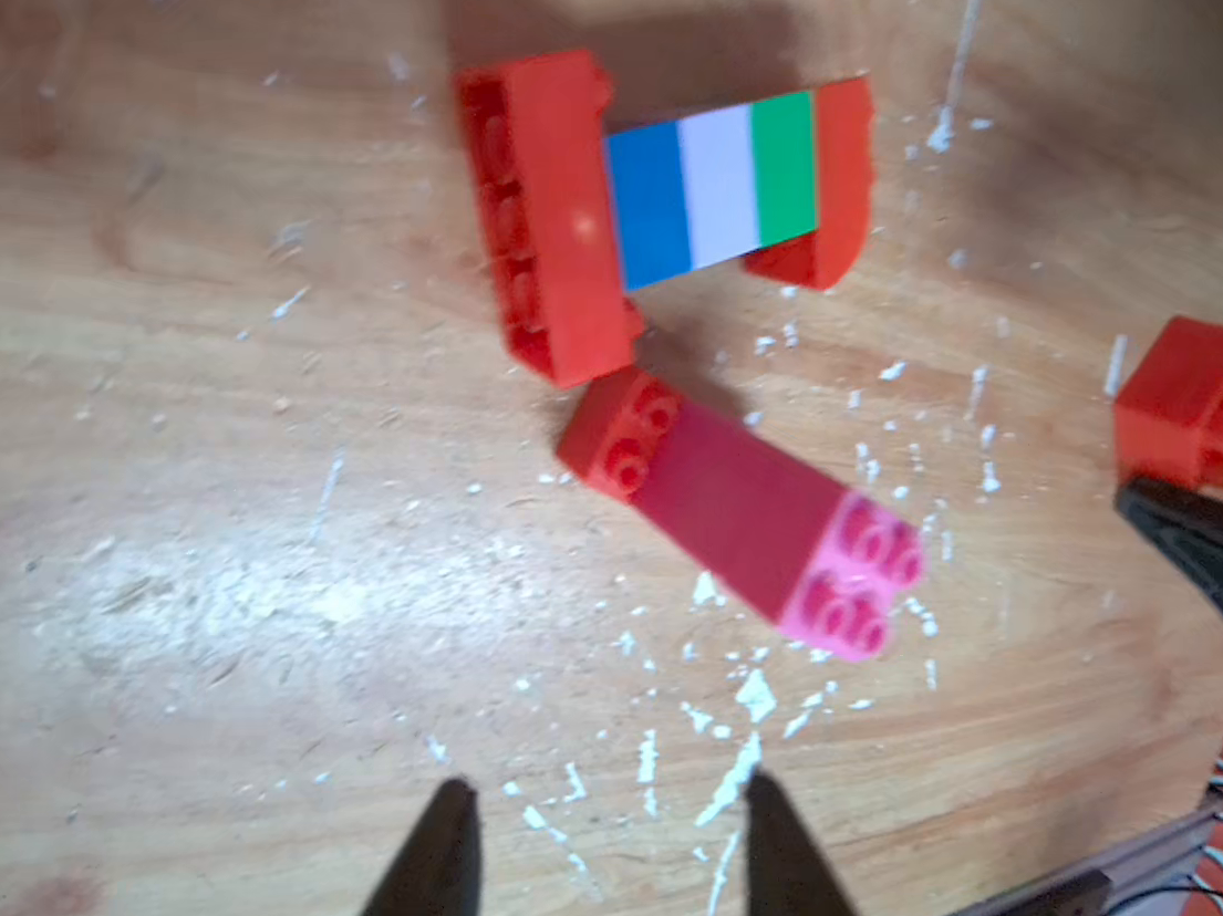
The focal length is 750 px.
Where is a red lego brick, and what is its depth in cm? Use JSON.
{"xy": [1195, 396], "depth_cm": 19.7}
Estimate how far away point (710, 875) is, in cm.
28.9
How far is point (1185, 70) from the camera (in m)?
0.305
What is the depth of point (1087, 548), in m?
0.376
